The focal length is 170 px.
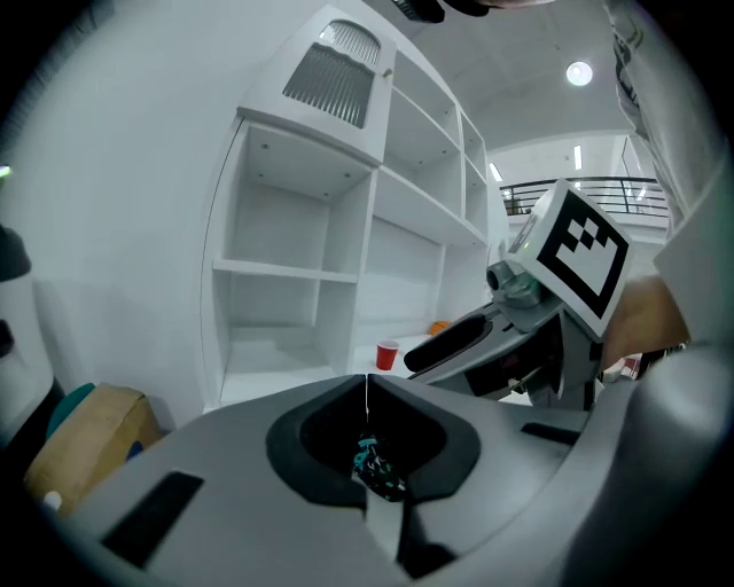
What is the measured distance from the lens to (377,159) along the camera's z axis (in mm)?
328

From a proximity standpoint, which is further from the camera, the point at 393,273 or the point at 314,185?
the point at 393,273

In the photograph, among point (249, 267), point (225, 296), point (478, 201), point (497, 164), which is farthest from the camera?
point (497, 164)

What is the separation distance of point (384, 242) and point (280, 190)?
43.8cm

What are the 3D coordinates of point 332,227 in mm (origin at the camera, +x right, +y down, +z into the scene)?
(-105, -199, 504)

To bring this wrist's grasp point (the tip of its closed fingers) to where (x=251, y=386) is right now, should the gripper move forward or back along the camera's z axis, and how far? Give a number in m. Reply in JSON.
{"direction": "forward", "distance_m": 0.204}

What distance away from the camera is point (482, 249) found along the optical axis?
30.85 inches

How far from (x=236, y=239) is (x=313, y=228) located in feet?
0.759

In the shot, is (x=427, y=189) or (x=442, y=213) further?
(x=427, y=189)

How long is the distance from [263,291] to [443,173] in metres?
0.842

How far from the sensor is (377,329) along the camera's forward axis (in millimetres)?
752

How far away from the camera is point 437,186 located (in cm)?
66.2

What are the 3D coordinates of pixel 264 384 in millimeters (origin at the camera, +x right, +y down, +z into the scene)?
(-232, 209, 334)

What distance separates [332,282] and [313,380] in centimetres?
26.0

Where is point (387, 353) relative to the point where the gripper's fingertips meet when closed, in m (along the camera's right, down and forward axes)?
(0.053, 0.129, 0.392)

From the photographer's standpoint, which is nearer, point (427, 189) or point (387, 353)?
point (387, 353)

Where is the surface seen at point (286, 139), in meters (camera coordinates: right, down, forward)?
(-0.149, -0.286, 0.242)

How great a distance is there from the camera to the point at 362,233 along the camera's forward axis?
362 millimetres

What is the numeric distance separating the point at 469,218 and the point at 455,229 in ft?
0.918

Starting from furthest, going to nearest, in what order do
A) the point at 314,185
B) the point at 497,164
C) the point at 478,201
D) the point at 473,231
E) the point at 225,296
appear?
the point at 497,164 > the point at 478,201 > the point at 473,231 > the point at 314,185 > the point at 225,296

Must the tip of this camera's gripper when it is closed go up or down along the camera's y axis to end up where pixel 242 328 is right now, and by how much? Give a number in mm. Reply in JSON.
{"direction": "down", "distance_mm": 52}

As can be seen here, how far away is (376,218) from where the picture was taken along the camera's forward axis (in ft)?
2.205

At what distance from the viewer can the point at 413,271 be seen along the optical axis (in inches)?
32.74

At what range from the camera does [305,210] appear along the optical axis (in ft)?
1.639

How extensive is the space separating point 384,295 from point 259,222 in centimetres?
54.1

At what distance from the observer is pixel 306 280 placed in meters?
0.544

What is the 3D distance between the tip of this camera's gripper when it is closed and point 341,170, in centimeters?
41.6
